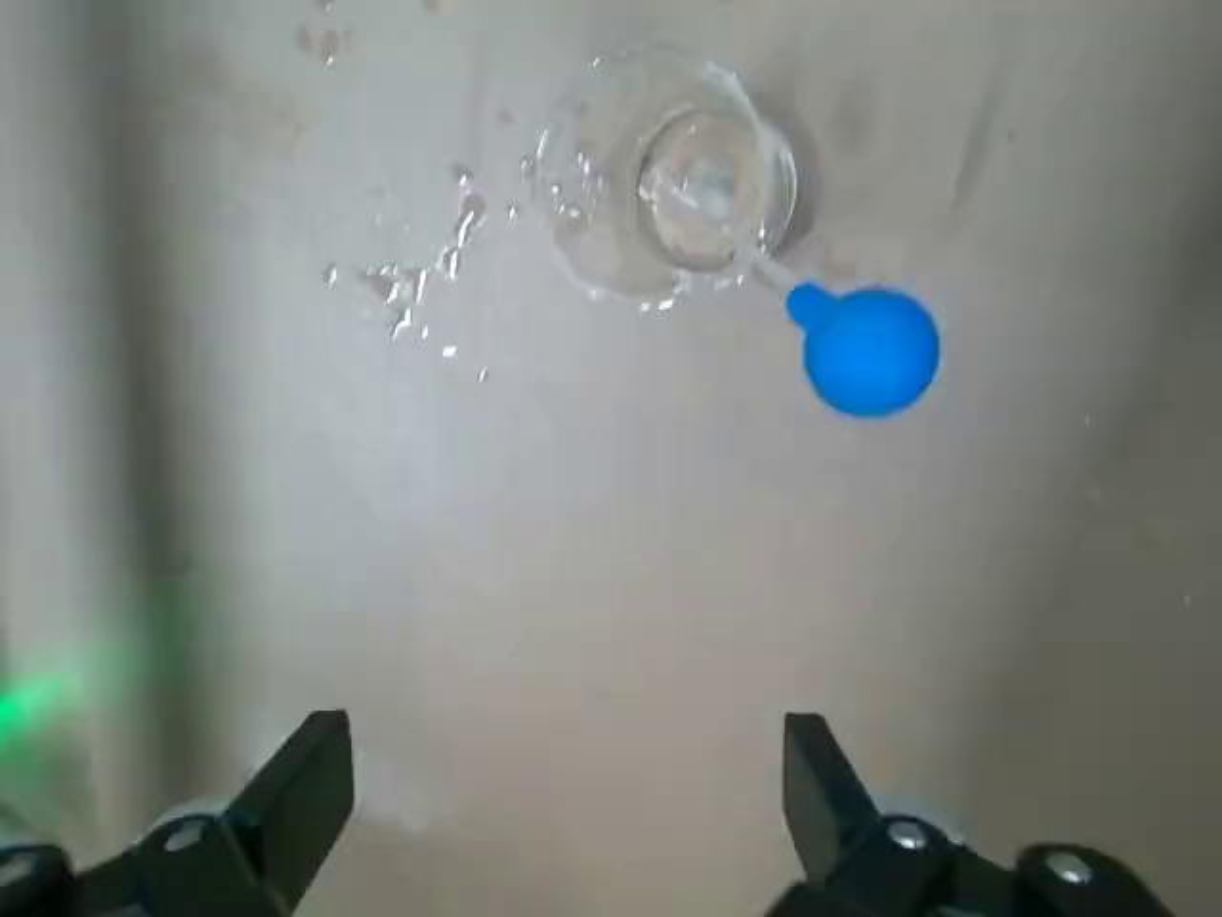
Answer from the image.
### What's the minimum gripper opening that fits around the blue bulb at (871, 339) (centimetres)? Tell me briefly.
Approximately 3.3 centimeters.

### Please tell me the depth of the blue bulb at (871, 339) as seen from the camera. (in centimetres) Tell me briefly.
Approximately 18.4 centimeters.

